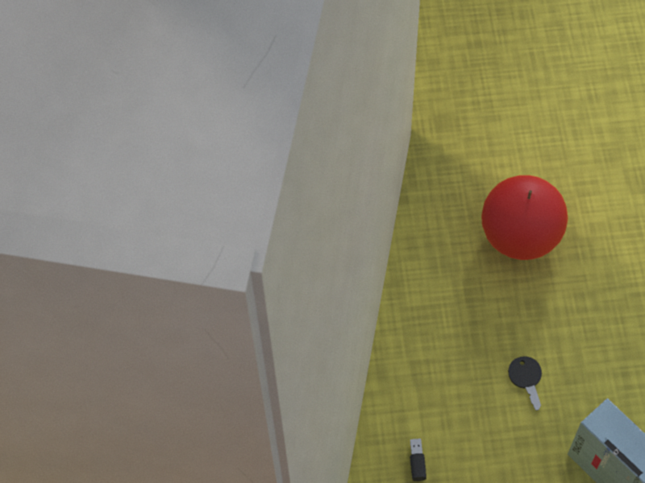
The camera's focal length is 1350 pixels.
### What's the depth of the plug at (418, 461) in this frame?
Maybe 101.7 centimetres.

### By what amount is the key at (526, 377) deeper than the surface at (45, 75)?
60.4 centimetres more distance.

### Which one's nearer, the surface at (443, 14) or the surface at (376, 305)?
Pretty sure it's the surface at (376, 305).

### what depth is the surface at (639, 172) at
Roughly 114.3 centimetres from the viewpoint.

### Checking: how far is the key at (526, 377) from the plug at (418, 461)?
That's roughly 11.3 centimetres.

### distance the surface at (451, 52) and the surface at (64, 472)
I get 68.4 centimetres.

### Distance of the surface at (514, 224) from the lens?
105.8 centimetres.

